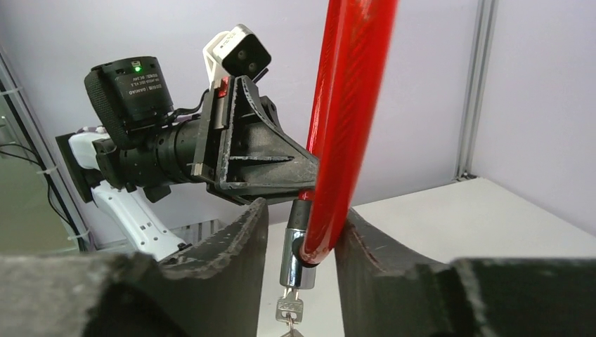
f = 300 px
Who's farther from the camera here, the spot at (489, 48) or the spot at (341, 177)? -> The spot at (489, 48).
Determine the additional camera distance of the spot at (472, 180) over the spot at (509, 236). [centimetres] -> 20.8 cm.
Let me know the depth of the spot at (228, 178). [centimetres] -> 22.1 cm.
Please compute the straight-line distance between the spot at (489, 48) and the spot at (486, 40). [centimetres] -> 2.0 cm.
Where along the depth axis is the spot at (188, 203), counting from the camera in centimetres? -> 73.6 cm.
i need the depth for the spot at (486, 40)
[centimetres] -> 74.2 cm.
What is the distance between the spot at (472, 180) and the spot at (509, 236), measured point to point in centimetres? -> 23.7 cm.
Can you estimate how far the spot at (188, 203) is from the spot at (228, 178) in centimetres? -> 56.6 cm.
